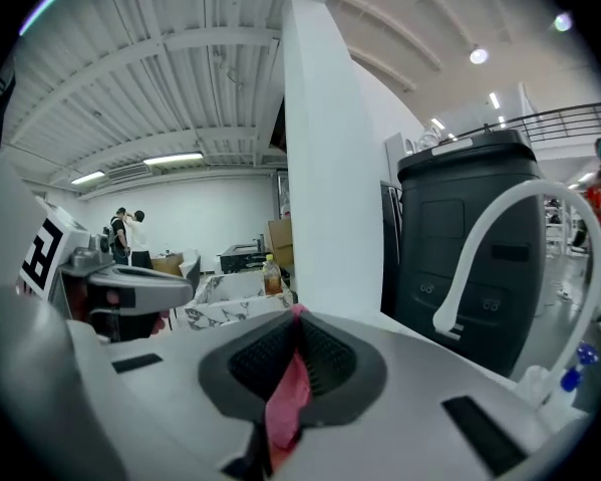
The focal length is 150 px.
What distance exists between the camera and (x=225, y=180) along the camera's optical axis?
138.06 inches

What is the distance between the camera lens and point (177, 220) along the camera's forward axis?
323.5 centimetres

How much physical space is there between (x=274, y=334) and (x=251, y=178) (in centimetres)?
416.5

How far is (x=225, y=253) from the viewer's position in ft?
5.005

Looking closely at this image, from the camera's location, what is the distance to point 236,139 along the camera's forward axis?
224.4cm

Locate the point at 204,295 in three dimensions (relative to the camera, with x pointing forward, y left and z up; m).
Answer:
(0.694, 0.506, -0.291)

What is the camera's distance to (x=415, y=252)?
0.492 metres

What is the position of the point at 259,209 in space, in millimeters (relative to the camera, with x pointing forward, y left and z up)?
(3766, 1055, 798)

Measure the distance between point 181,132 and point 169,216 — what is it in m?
2.238

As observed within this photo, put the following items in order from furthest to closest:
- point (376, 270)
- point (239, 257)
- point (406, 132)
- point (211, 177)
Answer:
point (211, 177)
point (406, 132)
point (239, 257)
point (376, 270)

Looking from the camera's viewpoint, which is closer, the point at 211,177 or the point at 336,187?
the point at 336,187

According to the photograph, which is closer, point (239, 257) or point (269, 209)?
point (239, 257)

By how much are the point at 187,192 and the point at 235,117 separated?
94.38 inches

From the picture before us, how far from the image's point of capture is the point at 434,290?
16.27 inches

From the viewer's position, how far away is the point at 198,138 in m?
2.009

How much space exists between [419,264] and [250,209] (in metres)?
3.768

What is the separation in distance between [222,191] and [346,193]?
3.923 metres

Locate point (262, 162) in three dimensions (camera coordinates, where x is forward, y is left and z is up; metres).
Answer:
(3.312, 0.908, 1.865)

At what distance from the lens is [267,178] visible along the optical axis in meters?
3.781

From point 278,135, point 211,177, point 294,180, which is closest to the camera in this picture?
point 294,180

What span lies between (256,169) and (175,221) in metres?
2.495

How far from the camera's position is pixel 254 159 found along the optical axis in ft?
9.948
